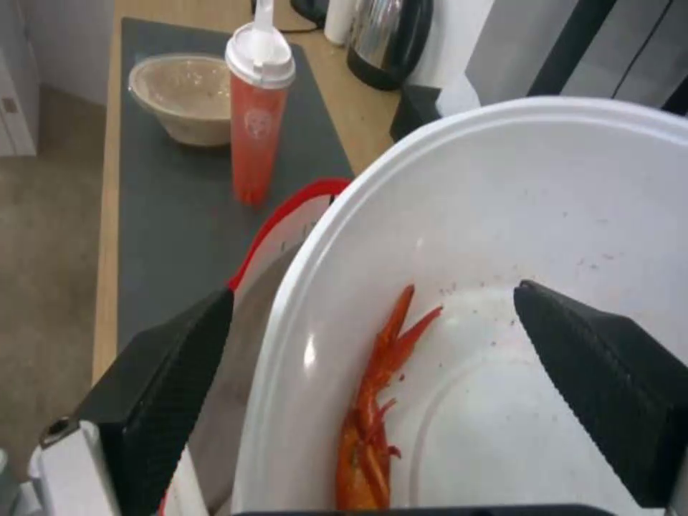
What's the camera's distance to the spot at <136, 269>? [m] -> 0.458 m
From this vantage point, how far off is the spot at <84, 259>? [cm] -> 124.5 cm
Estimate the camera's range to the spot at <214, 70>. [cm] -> 62.9 cm
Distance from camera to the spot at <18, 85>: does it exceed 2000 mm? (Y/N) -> N
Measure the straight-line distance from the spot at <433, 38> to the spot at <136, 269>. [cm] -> 77.1 cm
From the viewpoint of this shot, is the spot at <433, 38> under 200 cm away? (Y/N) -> Y
